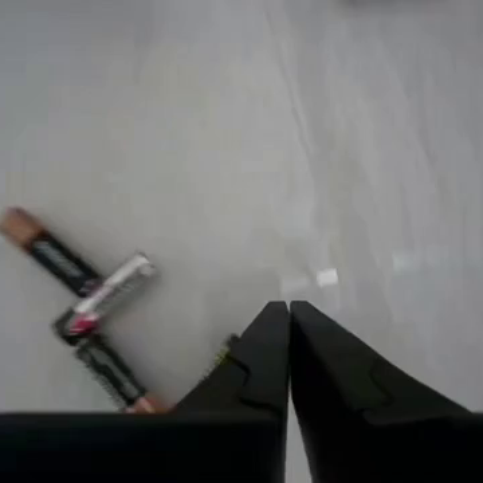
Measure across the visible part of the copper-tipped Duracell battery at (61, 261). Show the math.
Actual size ≈ 5.1 cm
Edges: (3, 213), (93, 288)
Apparent size = sqrt((93 - 3)^2 + (288 - 213)^2) = 117 px
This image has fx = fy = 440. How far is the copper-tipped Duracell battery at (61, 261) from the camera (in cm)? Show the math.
Depth = focal length * actual size / apparent size = 440 * 5.1 / 117 = 19.2 cm
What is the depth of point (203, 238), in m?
0.196
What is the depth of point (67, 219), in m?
0.196
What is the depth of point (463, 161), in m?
0.200
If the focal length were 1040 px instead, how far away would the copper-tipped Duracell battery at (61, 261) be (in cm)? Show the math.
Depth = focal length * actual size / apparent size = 1040 * 5.1 / 117 = 45.3 cm
